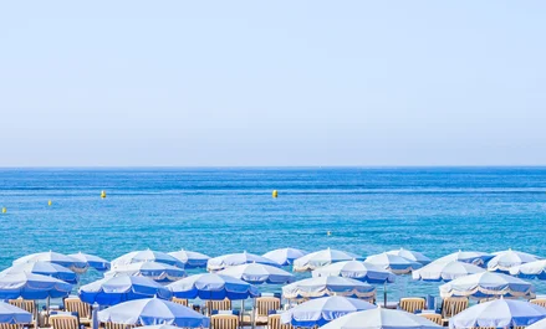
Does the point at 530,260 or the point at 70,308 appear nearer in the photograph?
the point at 70,308

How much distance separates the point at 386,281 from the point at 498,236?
3823cm

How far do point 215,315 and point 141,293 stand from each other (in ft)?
5.06

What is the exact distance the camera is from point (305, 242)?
178ft

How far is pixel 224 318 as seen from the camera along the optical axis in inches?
748

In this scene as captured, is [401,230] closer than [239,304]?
No

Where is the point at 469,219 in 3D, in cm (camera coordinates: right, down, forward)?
(1482, 413, 7322)

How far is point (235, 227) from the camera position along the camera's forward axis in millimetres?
65011

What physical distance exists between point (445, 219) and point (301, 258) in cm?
4963

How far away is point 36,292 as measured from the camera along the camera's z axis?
19495 mm

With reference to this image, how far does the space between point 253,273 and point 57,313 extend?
4435 millimetres

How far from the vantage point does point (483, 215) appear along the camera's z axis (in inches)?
3039

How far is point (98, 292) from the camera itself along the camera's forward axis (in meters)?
19.2

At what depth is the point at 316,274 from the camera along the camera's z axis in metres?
22.0

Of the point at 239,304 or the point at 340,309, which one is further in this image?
the point at 239,304

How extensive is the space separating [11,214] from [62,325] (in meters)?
63.1

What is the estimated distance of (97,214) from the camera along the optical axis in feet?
263

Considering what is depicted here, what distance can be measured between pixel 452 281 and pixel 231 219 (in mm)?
53105

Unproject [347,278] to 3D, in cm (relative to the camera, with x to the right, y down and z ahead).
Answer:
(160, 245, 2079)

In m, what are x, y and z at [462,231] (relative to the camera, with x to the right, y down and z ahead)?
(12.05, 4.28, 61.87)

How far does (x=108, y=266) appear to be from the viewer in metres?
26.4

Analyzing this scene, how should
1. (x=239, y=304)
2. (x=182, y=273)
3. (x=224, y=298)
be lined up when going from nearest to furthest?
1. (x=224, y=298)
2. (x=182, y=273)
3. (x=239, y=304)

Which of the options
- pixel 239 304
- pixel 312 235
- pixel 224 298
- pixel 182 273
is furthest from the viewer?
pixel 312 235
